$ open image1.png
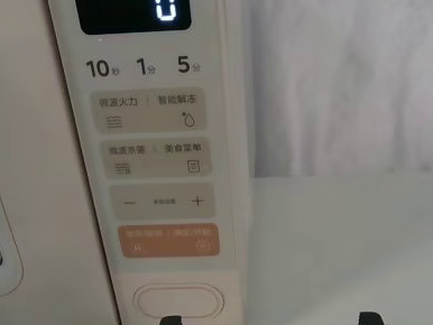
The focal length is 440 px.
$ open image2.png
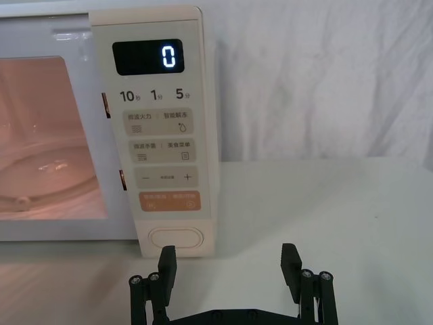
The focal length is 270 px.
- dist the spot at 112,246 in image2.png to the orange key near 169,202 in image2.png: 125 millimetres
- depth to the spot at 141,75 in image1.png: 221 millimetres
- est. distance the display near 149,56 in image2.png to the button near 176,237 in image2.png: 177 millimetres
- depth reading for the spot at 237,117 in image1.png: 235 millimetres
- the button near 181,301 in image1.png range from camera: 279 millimetres
